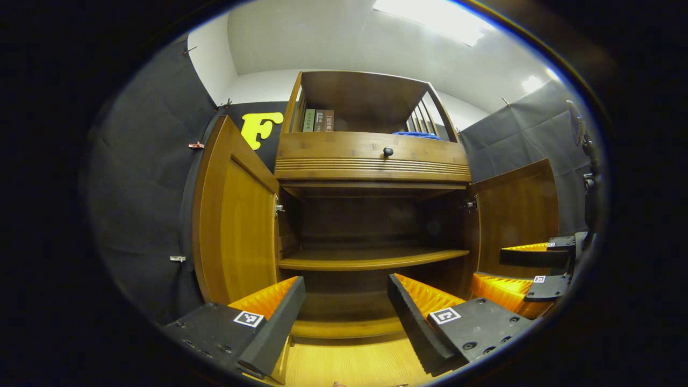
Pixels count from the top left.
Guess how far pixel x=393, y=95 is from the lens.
Approx. 69.1 cm
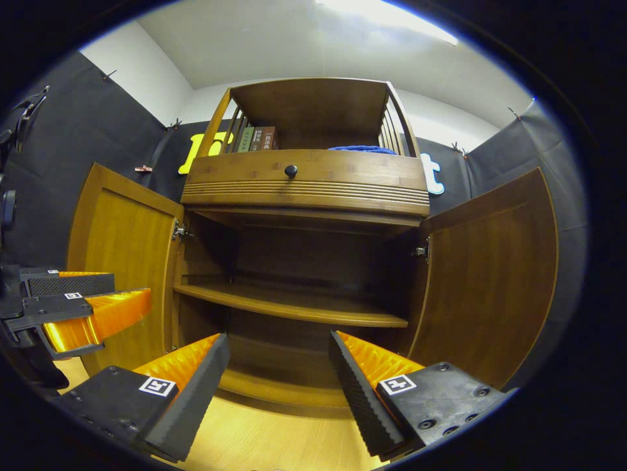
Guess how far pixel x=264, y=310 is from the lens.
Approx. 39.5 cm
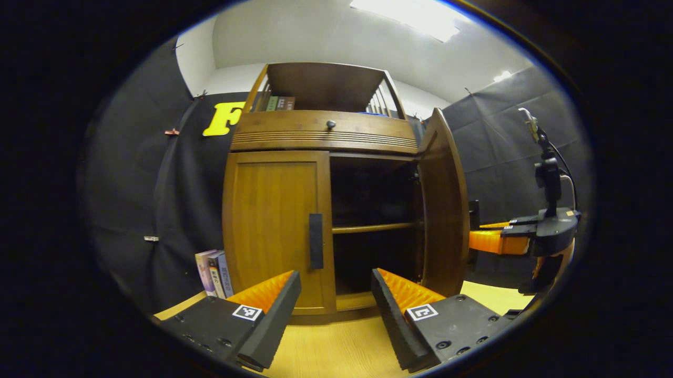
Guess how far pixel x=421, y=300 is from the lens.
Approx. 7.9 cm
